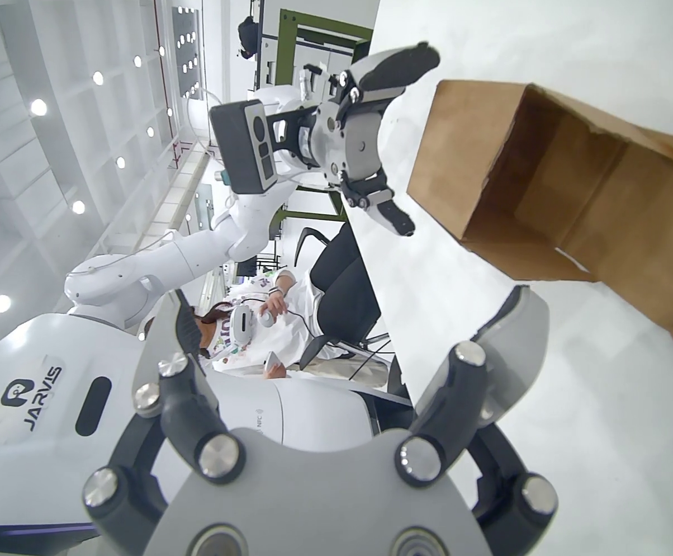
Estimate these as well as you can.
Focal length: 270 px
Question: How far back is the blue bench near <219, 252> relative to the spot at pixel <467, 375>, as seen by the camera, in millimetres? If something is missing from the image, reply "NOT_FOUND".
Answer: NOT_FOUND

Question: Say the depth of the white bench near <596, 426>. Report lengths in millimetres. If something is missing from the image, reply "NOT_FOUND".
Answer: 150mm.

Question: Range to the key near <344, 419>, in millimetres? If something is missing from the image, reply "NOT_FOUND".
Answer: NOT_FOUND

